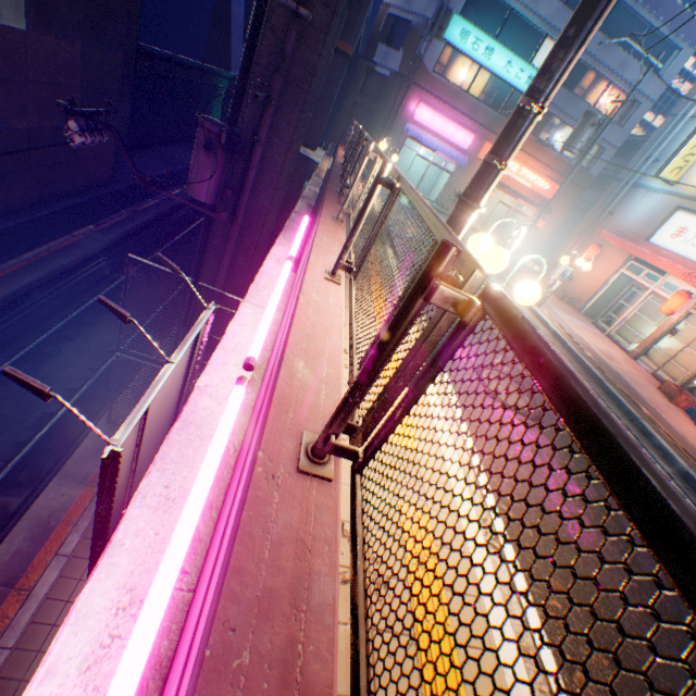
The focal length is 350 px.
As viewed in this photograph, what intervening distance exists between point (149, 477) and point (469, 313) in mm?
2164

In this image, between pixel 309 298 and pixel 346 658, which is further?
pixel 309 298

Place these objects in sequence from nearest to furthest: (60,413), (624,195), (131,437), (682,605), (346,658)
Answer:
(346,658)
(131,437)
(682,605)
(60,413)
(624,195)

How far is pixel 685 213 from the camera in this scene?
13945mm

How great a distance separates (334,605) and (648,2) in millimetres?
34009

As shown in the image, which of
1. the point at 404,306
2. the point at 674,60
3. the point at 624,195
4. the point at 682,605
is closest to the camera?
the point at 404,306

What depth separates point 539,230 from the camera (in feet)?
92.1

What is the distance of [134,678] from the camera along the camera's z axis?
3.83ft

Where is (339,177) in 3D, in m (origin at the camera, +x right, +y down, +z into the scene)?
(-0.23, -4.86, 9.94)

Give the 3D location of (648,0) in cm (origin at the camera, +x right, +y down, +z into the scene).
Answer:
(1782, -2059, 2062)

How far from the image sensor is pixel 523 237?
743 inches

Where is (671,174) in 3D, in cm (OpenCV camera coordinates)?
(1334, -715, 1434)

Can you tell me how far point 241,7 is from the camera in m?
40.8

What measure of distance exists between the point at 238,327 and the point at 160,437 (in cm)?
238

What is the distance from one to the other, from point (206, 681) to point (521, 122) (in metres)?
3.70

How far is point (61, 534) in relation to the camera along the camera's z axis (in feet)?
22.4

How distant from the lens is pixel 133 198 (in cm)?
1906

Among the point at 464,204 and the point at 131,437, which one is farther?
the point at 131,437

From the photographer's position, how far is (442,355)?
1384 millimetres

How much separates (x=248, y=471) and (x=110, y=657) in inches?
38.5

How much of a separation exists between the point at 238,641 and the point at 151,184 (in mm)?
9614

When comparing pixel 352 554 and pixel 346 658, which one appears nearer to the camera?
pixel 352 554

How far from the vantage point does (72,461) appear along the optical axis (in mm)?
7875
